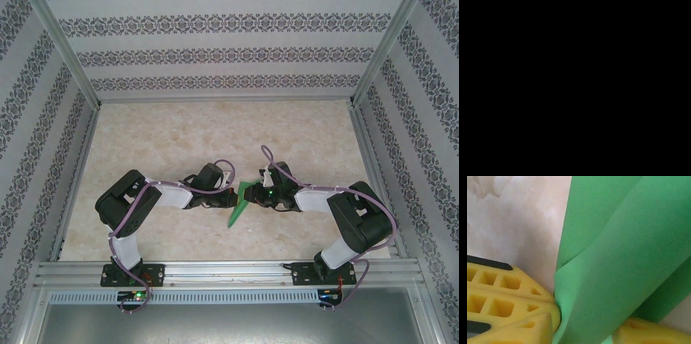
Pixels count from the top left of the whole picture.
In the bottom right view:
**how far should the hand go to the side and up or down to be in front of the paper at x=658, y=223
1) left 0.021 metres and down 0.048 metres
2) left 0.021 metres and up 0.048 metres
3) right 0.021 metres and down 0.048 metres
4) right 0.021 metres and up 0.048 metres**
4

